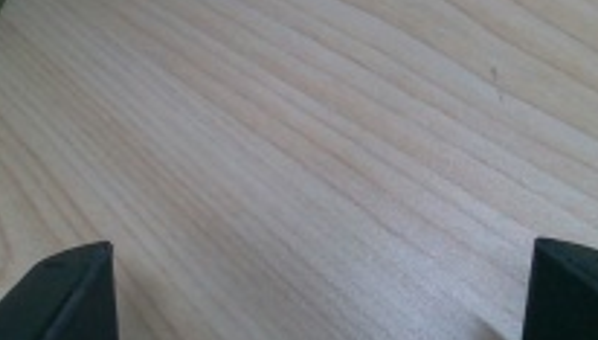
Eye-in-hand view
When the spot at pixel (27, 126) and the spot at pixel (436, 332) are compared by distance to the camera, the closer is the spot at pixel (436, 332).
The distance from the camera to the spot at pixel (381, 149) is 5 inches.
The photo places the spot at pixel (88, 71) at a depth of 5 inches.
Comparing the spot at pixel (283, 24) with the spot at pixel (71, 161), the object at greater depth is the spot at pixel (283, 24).
Between the spot at pixel (27, 126) and the spot at pixel (381, 149), the distance is 3 inches.
